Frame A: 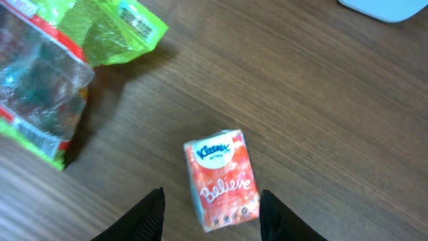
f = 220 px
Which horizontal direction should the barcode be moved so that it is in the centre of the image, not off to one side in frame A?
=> Right
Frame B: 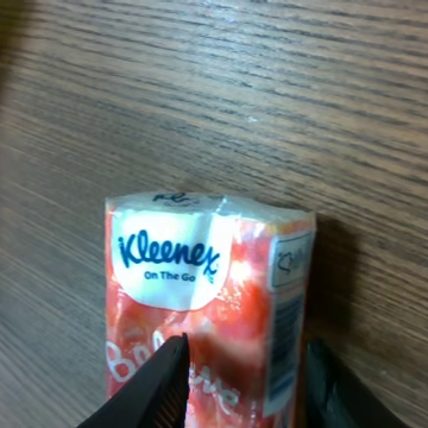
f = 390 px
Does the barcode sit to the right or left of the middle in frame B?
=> Right
